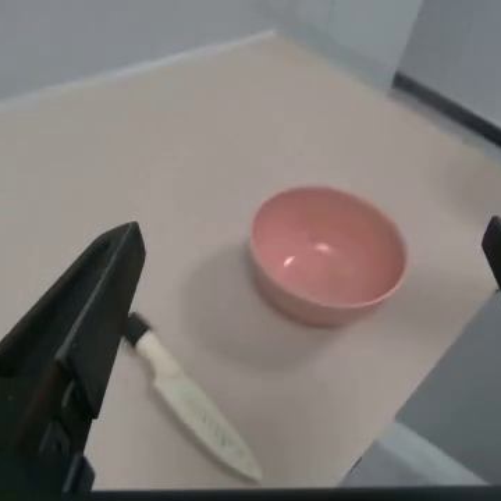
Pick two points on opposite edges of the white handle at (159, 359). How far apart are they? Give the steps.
Actual size ≈ 4.3 cm
Opposite edges: (141, 337), (172, 375)
Size in the image = sqrt((172 - 141)^2 + (375 - 337)^2) = 49 px
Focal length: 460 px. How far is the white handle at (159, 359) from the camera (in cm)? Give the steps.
Distance = focal length * actual size / size in the image = 460 * 4.3 / 49 = 40.4 cm
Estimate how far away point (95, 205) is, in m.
0.499
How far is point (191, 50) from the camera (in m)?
0.799
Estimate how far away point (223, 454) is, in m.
0.342
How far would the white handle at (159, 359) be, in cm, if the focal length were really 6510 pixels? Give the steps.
Distance = focal length * actual size / size in the image = 6510 * 4.3 / 49 = 571.3 cm
